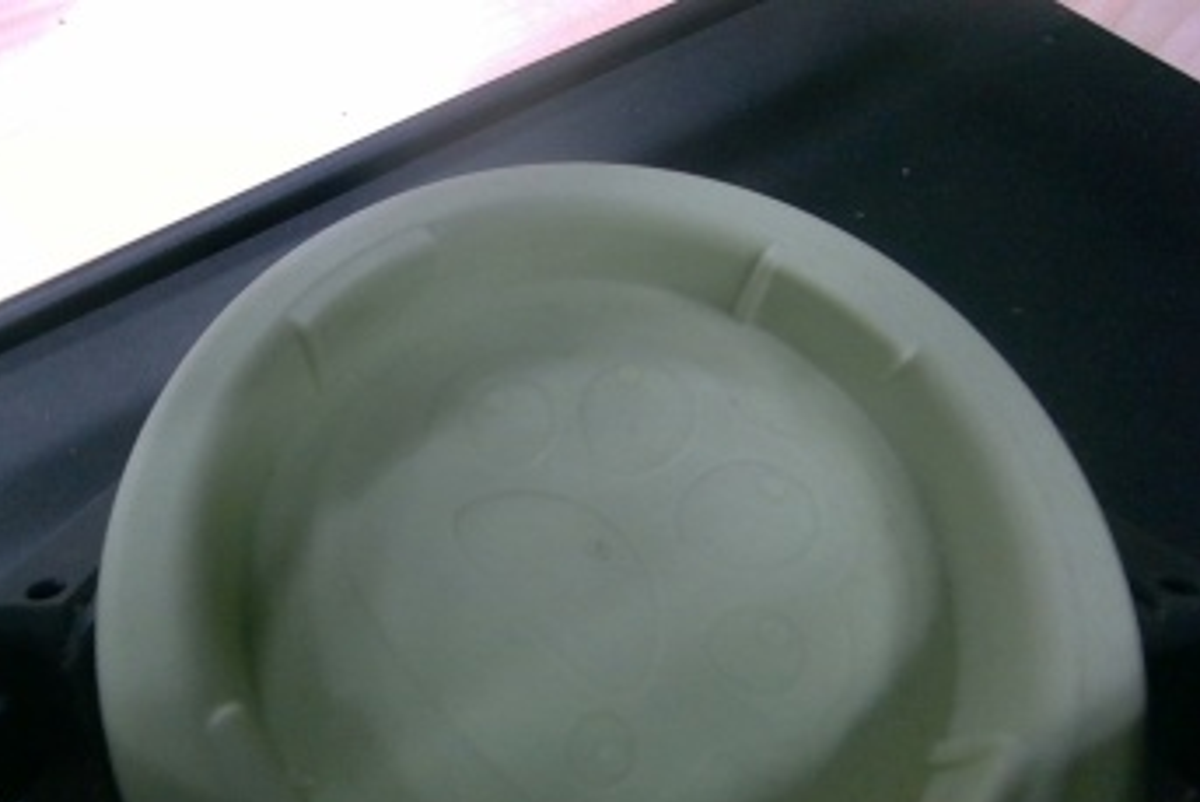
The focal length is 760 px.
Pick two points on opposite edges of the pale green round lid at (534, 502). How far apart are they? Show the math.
Physical span ≈ 7.4 cm
Endpoints: (117, 502), (1093, 502)
Apparent span = 1093 - 117 = 976 px
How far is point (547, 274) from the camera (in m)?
0.073
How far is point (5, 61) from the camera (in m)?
0.224
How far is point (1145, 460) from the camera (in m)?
0.145
